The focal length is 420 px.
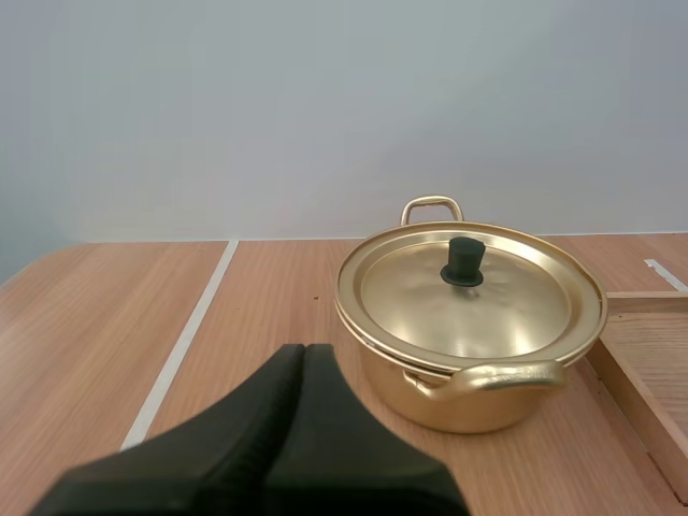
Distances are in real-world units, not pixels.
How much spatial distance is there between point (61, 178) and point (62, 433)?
0.307 metres

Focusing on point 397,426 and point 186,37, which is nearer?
point 397,426

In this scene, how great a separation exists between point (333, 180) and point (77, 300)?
0.278 metres

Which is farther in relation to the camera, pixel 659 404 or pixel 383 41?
pixel 383 41

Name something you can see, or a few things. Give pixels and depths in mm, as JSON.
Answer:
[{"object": "lidded pot", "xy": [468, 343], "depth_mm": 227}]

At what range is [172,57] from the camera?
387mm

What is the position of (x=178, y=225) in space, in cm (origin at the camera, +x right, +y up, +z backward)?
(-20.1, 3.7, -48.6)

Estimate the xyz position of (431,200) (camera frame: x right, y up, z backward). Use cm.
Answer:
(6.8, 4.8, -35.6)

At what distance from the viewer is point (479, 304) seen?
9.86 inches

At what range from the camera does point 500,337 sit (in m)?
0.229

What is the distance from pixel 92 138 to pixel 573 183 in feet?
1.684

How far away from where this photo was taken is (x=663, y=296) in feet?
1.111

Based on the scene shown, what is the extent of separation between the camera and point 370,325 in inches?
9.60

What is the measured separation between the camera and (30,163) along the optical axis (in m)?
0.446

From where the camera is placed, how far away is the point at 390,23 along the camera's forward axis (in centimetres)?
37.0

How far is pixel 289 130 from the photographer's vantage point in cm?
42.5

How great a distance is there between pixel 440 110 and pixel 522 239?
16.6 cm

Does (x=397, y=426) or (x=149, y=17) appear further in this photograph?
(x=149, y=17)
